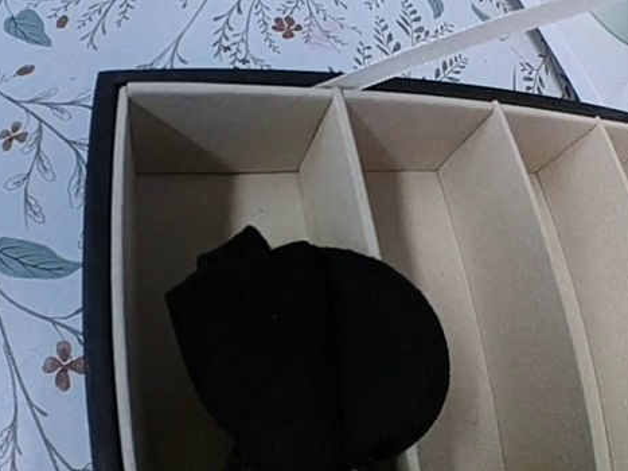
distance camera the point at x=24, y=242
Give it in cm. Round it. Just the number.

13

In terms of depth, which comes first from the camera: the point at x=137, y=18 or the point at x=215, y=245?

point at x=215, y=245

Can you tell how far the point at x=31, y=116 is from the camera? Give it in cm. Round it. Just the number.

15

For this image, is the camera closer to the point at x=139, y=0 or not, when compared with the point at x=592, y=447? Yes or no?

no

